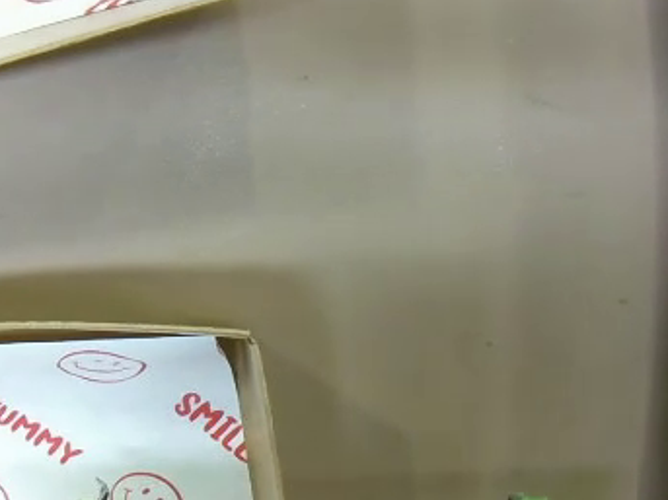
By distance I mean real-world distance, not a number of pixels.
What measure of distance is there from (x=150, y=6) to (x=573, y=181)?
8.6 centimetres

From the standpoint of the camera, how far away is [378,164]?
134 mm

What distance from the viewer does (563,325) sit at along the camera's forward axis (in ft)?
0.457

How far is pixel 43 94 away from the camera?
13.3 cm

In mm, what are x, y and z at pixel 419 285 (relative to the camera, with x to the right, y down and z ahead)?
(17, 7, 139)

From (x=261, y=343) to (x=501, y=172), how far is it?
59 millimetres

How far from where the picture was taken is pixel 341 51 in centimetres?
13.0

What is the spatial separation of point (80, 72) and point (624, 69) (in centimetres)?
10.6

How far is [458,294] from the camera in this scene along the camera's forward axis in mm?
139

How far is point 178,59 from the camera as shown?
13.1 centimetres

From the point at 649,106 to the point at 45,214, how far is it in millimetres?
124

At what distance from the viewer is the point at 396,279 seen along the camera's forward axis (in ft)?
0.455

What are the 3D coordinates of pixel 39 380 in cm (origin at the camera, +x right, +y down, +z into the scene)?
(-6.1, 2.6, 13.7)

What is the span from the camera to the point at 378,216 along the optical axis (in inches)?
5.36
